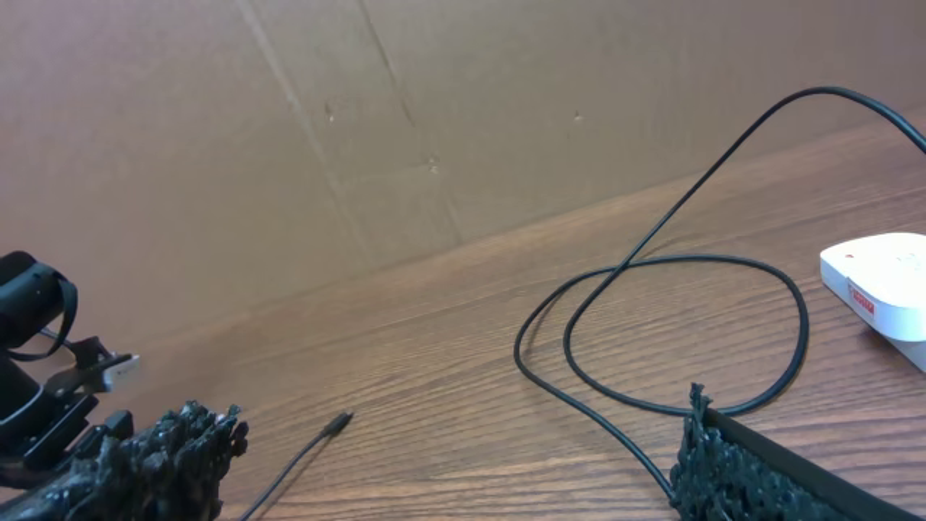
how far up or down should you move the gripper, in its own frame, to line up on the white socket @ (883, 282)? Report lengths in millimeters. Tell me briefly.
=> Move the gripper 48 millimeters down.
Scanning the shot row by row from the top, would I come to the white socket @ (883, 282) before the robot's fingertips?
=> Yes.
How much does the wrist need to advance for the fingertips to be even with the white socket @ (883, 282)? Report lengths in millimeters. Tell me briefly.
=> 159 millimeters along the approach axis.
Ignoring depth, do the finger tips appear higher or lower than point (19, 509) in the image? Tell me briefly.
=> The finger tips are higher in the image.
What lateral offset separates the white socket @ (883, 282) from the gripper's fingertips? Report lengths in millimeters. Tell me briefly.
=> 235 millimeters to the right.
